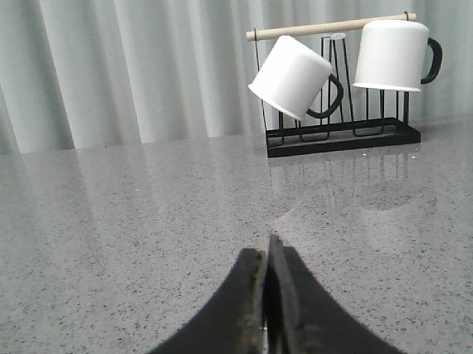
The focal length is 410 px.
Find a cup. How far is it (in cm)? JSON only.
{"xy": [393, 45], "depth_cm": 53.2}
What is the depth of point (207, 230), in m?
0.393
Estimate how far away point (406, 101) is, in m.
0.646
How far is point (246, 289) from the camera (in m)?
0.091
